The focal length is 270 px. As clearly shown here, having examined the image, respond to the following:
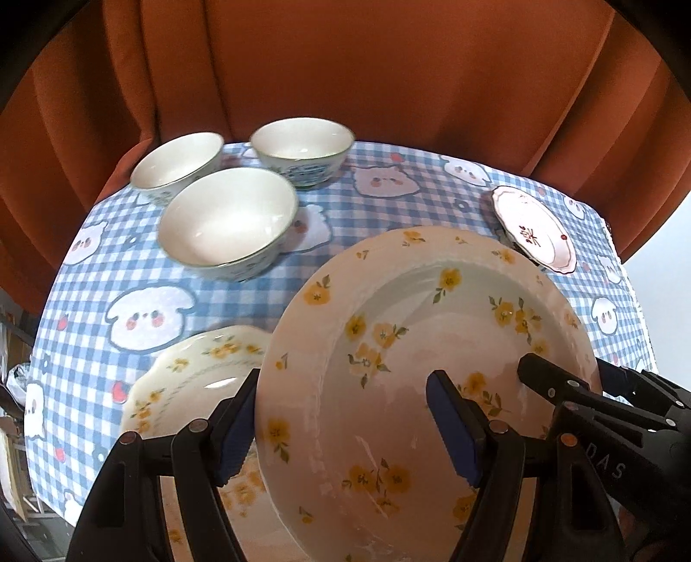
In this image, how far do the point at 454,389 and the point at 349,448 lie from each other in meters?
0.05

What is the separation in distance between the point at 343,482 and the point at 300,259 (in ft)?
0.71

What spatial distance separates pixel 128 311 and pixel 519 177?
67.9 centimetres

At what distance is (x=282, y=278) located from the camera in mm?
253

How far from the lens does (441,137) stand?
38.7cm

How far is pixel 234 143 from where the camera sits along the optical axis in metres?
0.36

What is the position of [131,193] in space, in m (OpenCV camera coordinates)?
(-0.347, -0.176, 0.293)

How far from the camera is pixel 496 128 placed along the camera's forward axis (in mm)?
347

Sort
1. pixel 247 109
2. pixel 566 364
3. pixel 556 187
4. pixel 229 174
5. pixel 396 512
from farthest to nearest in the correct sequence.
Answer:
pixel 556 187
pixel 247 109
pixel 229 174
pixel 566 364
pixel 396 512

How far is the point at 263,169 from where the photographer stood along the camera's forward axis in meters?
0.22

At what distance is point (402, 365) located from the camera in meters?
0.14

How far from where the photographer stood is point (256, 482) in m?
0.16

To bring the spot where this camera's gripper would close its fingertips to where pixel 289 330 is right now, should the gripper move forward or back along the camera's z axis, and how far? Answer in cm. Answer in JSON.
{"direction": "back", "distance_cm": 2.2}

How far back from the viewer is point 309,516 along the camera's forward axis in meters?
0.08

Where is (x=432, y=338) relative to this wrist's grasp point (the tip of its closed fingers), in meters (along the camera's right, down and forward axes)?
(0.048, -0.014, 0.014)

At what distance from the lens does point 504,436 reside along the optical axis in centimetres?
6.6

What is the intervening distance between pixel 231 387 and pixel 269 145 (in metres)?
0.28

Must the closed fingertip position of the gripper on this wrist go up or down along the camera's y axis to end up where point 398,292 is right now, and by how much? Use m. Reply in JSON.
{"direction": "up", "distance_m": 0.040}

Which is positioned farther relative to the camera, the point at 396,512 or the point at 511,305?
the point at 511,305

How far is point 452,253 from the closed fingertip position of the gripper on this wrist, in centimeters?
8.7

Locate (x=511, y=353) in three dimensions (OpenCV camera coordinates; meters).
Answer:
(0.104, 0.032, 0.144)

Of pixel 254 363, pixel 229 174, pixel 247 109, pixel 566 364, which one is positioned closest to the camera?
pixel 566 364

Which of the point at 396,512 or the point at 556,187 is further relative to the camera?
the point at 556,187

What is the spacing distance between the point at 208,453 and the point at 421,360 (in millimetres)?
113

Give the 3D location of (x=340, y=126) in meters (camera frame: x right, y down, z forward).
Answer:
(-0.009, -0.230, 0.292)

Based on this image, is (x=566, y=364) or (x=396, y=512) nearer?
(x=396, y=512)

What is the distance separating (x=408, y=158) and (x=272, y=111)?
0.24 meters
